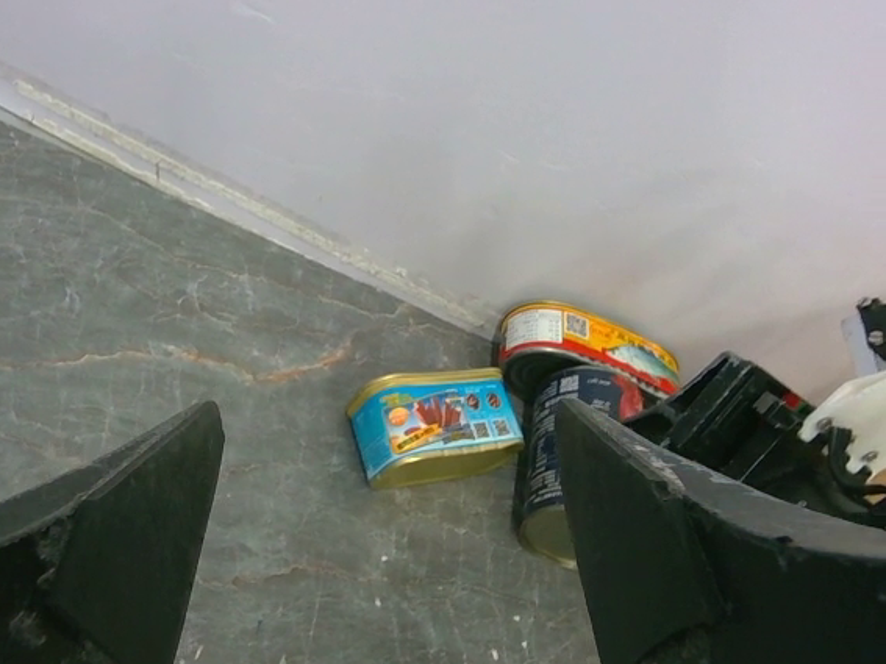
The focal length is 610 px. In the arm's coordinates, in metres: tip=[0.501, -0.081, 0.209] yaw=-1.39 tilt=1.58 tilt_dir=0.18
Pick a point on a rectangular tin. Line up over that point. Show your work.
Rectangular tin: at (443, 424)
Spot straight below the gripper: (216, 623)
Offset right in the picture ≈ 0.097 m
Offset up in the picture ≈ 0.101 m
Picture right, in the arm's axes = (cos(yaw), sin(yaw)) = (cos(-1.39), sin(-1.39)) = (0.180, -0.984)
Picture up, in the arm's axes = (-sin(yaw), cos(yaw)) = (0.984, 0.180)
Move = offset right × picture right + offset up × picture up = 0.097 × (0.180, -0.984) + 0.101 × (0.984, 0.180) = (0.117, -0.077) m
Goal = tip + move = (0.501, -0.081) + (0.117, -0.077) = (0.618, -0.158) m
Length of the move = √(0.117² + (-0.077)²) = 0.140 m
Lined up already (within 0.02 m)? 0.140 ≥ 0.02, so no
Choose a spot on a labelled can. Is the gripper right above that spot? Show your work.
Labelled can: at (547, 336)
Spot straight below the gripper: (216, 623)
Offset right in the picture ≈ 0.175 m
Offset up in the picture ≈ 0.183 m
Picture right, in the arm's axes = (cos(yaw), sin(yaw)) = (cos(-1.39), sin(-1.39)) = (0.180, -0.984)
Picture up, in the arm's axes = (-sin(yaw), cos(yaw)) = (0.984, 0.180)
Move = offset right × picture right + offset up × picture up = 0.175 × (0.180, -0.984) + 0.183 × (0.984, 0.180) = (0.212, -0.139) m
Goal = tip + move = (0.501, -0.081) + (0.212, -0.139) = (0.713, -0.220) m
Length of the move = √(0.212² + (-0.139)²) = 0.254 m
Lined up (within 0.02 m)? 0.254 ≥ 0.02, so no
